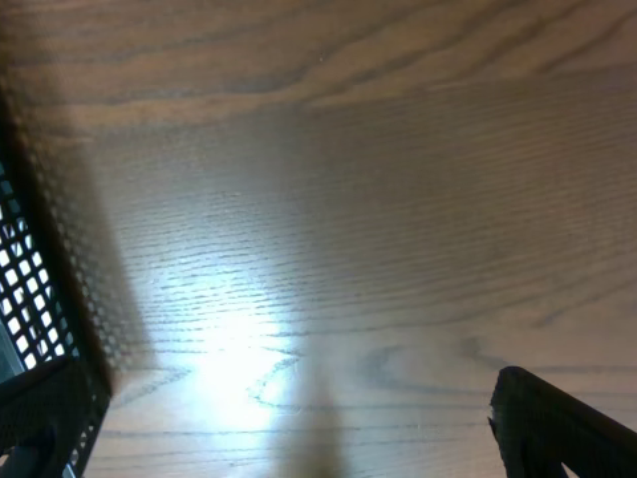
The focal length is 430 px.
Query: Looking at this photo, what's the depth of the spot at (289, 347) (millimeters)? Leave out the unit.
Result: 326
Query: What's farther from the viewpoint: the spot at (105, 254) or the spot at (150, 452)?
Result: spot at (150, 452)
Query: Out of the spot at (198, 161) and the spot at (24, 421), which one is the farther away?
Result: spot at (198, 161)
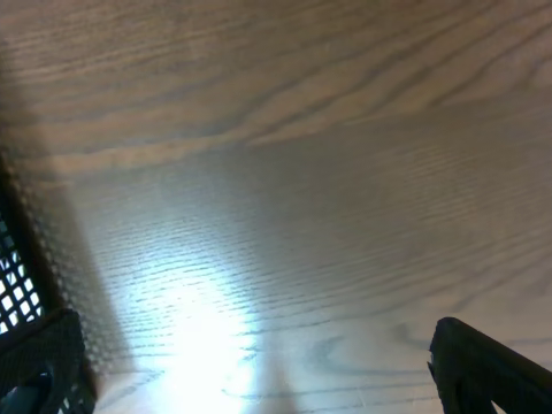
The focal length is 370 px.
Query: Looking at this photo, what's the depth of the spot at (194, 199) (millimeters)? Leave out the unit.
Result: 297
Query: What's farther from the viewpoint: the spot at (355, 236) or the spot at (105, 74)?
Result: spot at (355, 236)
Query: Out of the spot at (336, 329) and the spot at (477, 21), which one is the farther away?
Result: spot at (336, 329)
